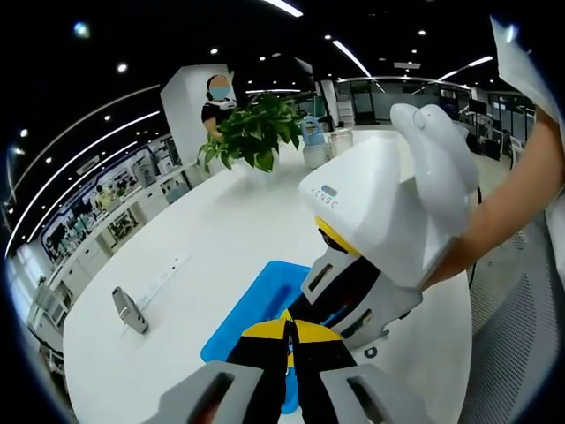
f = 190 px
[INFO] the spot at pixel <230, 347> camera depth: 18.8 centimeters
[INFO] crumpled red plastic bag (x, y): Not in this picture
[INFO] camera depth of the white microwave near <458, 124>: Not in view
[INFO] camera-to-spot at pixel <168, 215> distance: 70.8 centimeters
